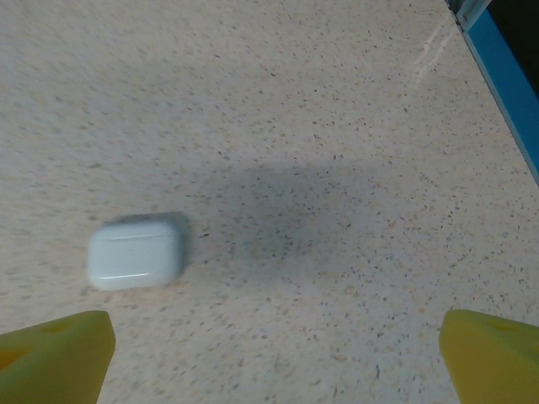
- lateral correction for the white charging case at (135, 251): left
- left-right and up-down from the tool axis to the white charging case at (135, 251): 9 cm to the left, then 5 cm down
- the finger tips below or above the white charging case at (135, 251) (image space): below
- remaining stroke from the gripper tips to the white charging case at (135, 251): 11 cm
